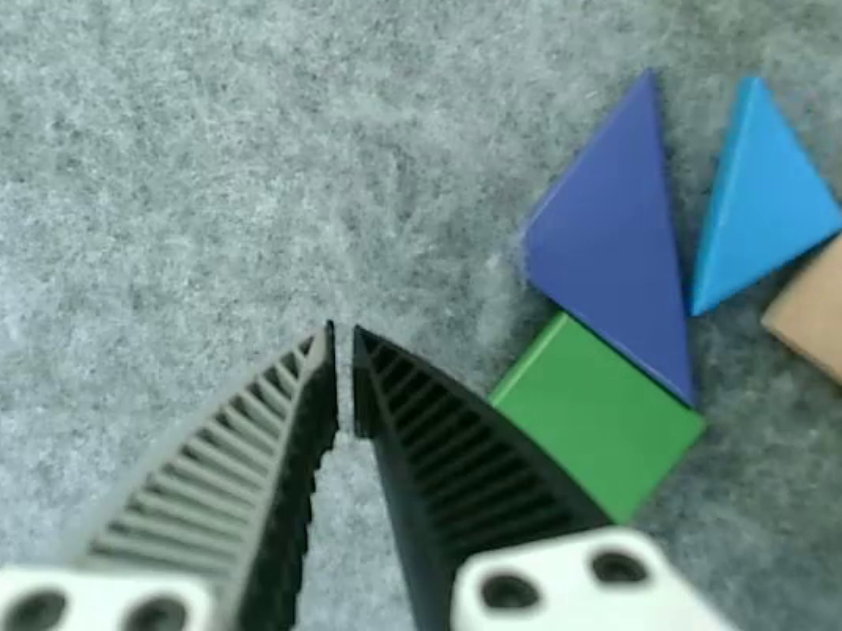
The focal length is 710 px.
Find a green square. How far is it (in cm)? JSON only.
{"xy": [598, 413], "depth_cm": 13.8}
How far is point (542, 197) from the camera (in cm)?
14.7
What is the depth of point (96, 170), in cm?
15.8
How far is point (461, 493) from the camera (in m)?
0.090
